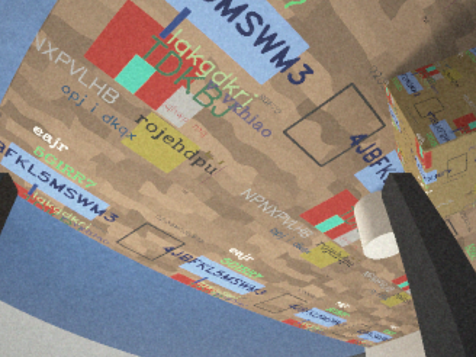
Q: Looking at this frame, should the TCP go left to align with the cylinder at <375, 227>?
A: no
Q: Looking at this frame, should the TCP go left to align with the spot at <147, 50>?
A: yes
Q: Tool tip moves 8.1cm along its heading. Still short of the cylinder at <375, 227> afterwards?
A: yes
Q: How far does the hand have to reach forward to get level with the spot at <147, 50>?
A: roughly 16.4cm
